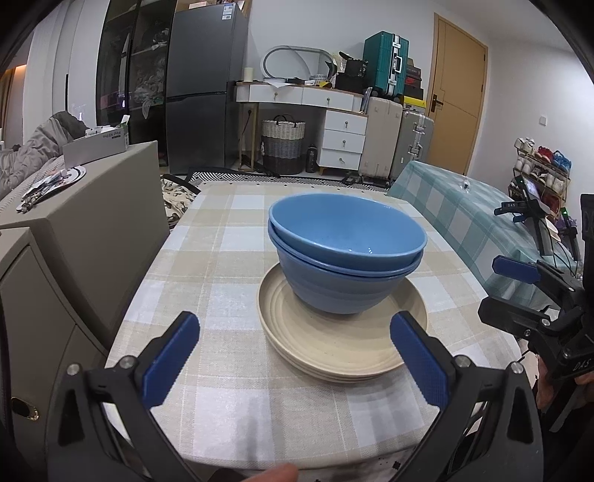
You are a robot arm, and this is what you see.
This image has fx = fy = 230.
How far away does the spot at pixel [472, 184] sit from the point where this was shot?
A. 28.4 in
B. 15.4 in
A.
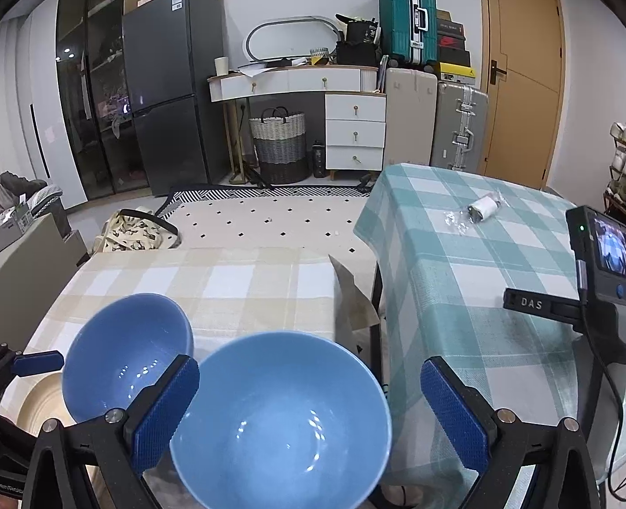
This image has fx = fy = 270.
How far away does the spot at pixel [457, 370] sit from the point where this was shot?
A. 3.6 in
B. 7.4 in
B.
